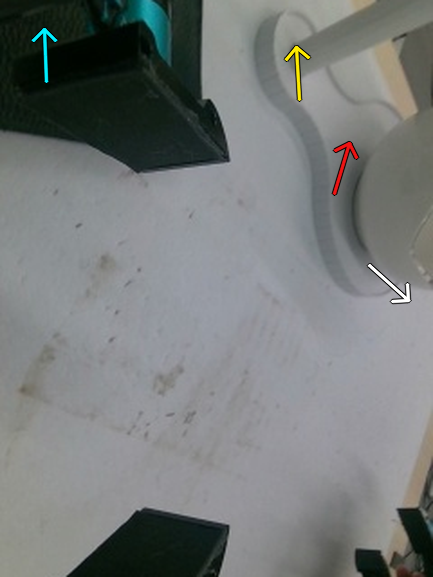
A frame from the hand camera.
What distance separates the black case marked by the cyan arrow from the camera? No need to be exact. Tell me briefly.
Maybe 15 cm.
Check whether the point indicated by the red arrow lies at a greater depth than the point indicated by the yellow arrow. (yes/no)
yes
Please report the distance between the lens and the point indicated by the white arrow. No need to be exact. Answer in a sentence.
It's about 43 cm away.
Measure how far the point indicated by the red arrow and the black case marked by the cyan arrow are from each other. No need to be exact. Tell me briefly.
Roughly 23 cm in a straight line.
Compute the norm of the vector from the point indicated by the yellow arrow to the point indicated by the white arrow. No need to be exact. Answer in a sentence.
My estimate is 29 cm.
